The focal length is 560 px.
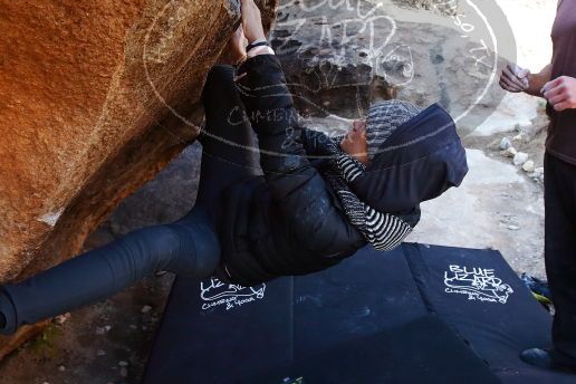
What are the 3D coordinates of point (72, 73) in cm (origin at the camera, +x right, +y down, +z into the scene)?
(-54, -30, 143)

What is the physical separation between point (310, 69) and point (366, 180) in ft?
7.90

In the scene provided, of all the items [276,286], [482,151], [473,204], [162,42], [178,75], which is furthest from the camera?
[482,151]

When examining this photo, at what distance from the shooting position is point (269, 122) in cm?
155

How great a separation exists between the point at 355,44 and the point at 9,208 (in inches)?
76.2

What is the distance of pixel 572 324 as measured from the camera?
208cm

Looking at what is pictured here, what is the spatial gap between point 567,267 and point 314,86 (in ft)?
7.12

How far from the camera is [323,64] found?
3.71 metres

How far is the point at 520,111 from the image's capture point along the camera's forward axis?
4.76 m

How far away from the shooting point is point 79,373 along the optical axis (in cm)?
227

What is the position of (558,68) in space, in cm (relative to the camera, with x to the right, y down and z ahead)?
(90, -41, 179)

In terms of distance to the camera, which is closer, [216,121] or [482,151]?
[216,121]

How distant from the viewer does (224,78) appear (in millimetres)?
2089

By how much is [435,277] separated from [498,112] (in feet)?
7.90

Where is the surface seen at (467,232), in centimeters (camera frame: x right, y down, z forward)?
(112, 25, 345)

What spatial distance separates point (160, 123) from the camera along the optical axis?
7.38 feet

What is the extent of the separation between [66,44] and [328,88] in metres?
2.19

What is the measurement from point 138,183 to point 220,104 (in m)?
0.70

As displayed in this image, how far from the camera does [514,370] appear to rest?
213cm

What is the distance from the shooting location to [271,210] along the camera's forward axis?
5.78 ft

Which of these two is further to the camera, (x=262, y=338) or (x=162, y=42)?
(x=262, y=338)

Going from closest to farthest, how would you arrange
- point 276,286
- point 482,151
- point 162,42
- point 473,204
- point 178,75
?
point 162,42
point 178,75
point 276,286
point 473,204
point 482,151

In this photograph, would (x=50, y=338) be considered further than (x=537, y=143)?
No
